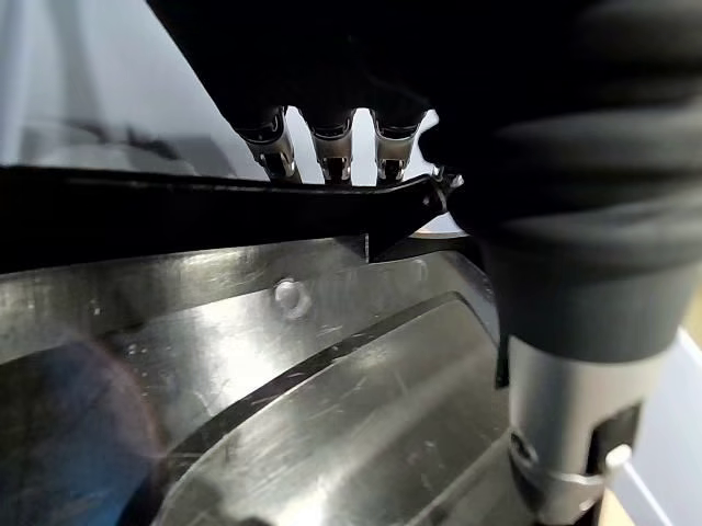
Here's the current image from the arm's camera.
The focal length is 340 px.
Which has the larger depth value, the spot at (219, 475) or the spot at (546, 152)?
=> The spot at (219, 475).
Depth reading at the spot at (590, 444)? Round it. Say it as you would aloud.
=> Seven centimetres.
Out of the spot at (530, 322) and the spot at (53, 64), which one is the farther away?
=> The spot at (53, 64).
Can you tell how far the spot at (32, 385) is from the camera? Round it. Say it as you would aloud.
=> Eleven centimetres.
